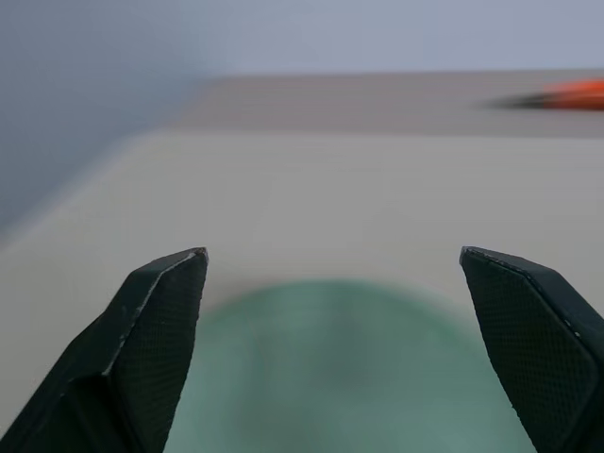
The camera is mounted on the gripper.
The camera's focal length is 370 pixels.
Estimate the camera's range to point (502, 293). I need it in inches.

Approx. 3.2in

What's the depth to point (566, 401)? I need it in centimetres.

Approx. 6.2cm

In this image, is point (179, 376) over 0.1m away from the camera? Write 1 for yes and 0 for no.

0

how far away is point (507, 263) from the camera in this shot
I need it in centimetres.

Approx. 8.0cm

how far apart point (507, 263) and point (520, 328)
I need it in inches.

Approx. 0.5in

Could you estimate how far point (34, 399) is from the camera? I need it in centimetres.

Approx. 5.6cm

